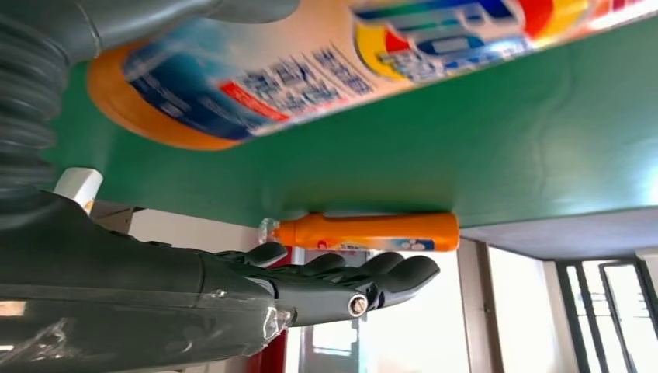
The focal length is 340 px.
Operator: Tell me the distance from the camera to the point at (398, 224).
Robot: It's 39.6 cm away.
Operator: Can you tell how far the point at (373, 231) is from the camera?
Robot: 39.7 cm.
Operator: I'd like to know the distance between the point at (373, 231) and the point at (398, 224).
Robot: 3.0 cm
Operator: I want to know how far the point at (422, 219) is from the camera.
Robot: Depth: 39.5 cm.
